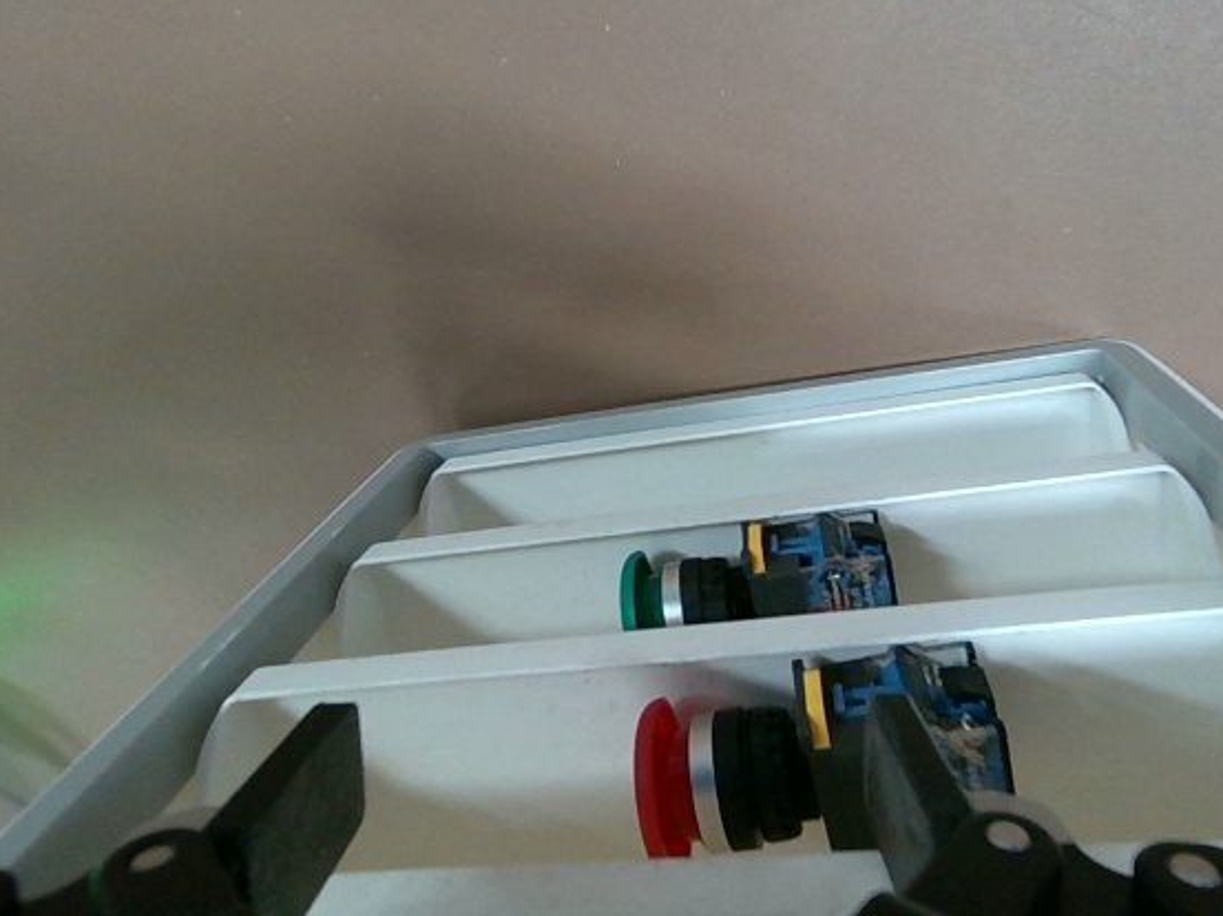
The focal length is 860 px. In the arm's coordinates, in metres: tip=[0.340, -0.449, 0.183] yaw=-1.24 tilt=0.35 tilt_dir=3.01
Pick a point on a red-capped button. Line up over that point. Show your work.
Red-capped button: at (722, 777)
Where the gripper would land: (721, 365)
Gap right in the picture ≈ 0.019 m
Gap up in the picture ≈ -0.019 m
Picture right, in the arm's axes = (cos(yaw), sin(yaw)) = (cos(-1.24), sin(-1.24)) = (0.325, -0.946)
Picture up, in the arm's axes = (-sin(yaw), cos(yaw)) = (0.946, 0.325)
Move = gap right × picture right + gap up × picture up = 0.019 × (0.325, -0.946) + (-0.019) × (0.946, 0.325) = (-0.012, -0.024) m
Goal = tip + move = (0.340, -0.449) + (-0.012, -0.024) = (0.328, -0.473) m
Distance to move = √((-0.012)² + (-0.024)²) = 0.027 m
Already lined up (within 0.02 m)? 0.027 ≥ 0.02, so no
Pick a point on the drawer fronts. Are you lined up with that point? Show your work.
Drawer fronts: at (622, 726)
Where the gripper would land: (721, 365)
Gap right in the picture ≈ -0.006 m
Gap up in the picture ≈ -0.027 m
Picture right, in the arm's axes = (cos(yaw), sin(yaw)) = (cos(-1.24), sin(-1.24)) = (0.325, -0.946)
Picture up, in the arm's axes = (-sin(yaw), cos(yaw)) = (0.946, 0.325)
Move = gap right × picture right + gap up × picture up = -0.006 × (0.325, -0.946) + (-0.027) × (0.946, 0.325) = (-0.027, -0.003) m
Goal = tip + move = (0.340, -0.449) + (-0.027, -0.003) = (0.313, -0.452) m
Distance to move = √((-0.027)² + (-0.003)²) = 0.027 m
Lined up (within 0.02 m)? 0.027 ≥ 0.02, so no
